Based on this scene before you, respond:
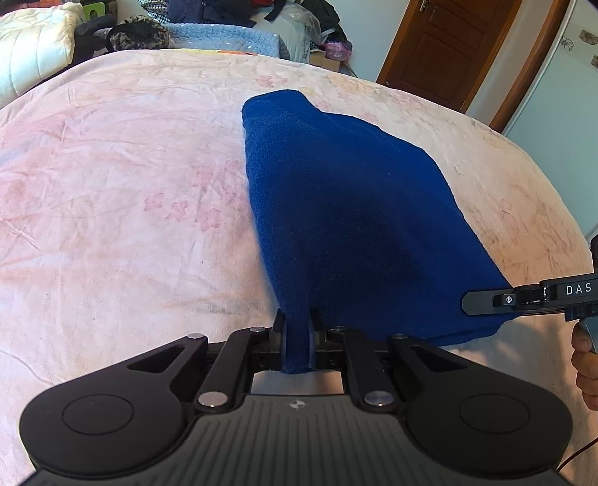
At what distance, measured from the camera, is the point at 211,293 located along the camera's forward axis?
174mm

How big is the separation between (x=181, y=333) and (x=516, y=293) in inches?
8.92

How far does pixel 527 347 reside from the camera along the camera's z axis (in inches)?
8.26

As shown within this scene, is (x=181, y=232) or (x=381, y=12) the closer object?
(x=181, y=232)

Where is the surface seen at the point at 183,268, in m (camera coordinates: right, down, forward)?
(-0.079, 0.017, 0.181)

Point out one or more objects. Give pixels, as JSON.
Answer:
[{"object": "blue garment", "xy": [349, 208]}]

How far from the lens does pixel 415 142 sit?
387mm

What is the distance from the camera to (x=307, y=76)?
0.44m

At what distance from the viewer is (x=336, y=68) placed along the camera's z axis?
5.224ft

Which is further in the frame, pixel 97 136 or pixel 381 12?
pixel 381 12

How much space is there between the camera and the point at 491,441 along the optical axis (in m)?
0.04

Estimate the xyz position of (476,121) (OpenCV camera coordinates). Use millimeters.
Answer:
(454, -312, 573)

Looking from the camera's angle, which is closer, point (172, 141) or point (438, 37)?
point (172, 141)

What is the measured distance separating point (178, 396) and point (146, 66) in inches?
19.21

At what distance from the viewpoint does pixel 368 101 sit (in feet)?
1.45

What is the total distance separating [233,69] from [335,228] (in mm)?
385

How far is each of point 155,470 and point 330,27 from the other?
2.06 metres

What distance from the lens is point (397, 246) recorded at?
7.05 inches
